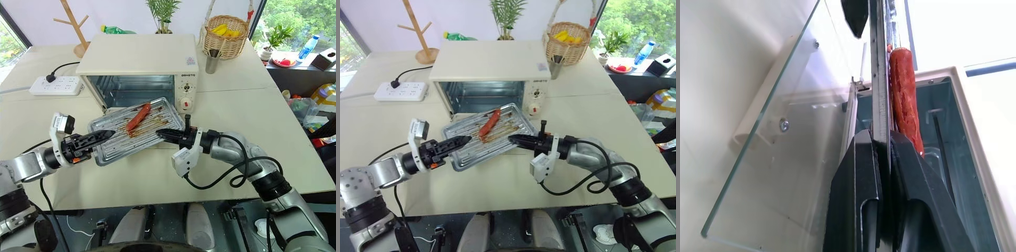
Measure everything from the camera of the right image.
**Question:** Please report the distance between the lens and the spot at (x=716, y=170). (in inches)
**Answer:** 5.7 inches

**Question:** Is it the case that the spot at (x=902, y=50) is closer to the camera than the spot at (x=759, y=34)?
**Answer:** yes

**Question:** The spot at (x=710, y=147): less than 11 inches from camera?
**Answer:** yes

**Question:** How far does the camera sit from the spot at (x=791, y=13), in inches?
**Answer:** 10.9 inches

